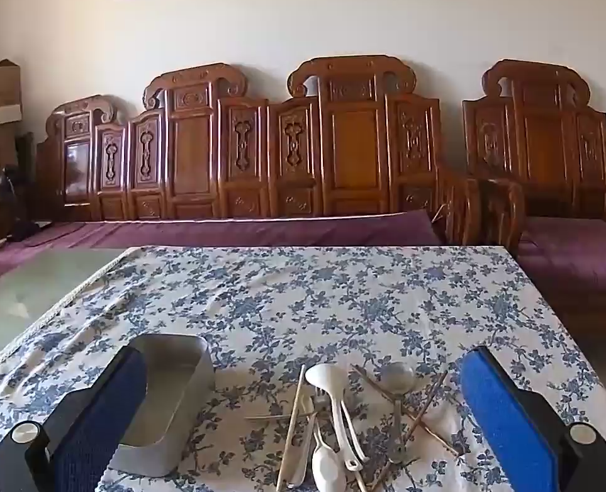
**Tell me how far into the scene pixel [363, 174] sits, measured from the camera.**
I'd estimate 1.52 m.

**Out of pixel [510, 357] and pixel [86, 1], which is closer in?**
Pretty sure it's pixel [510, 357].

**Let me know whether pixel [286, 207] is farther from the camera than 0.9 m. Return a boolean.**
true

**How far back from the lens is pixel [239, 4]?**
About 1.46 m from the camera.

**How far is pixel [86, 1] away from pixel [239, 4]?**
0.92 m

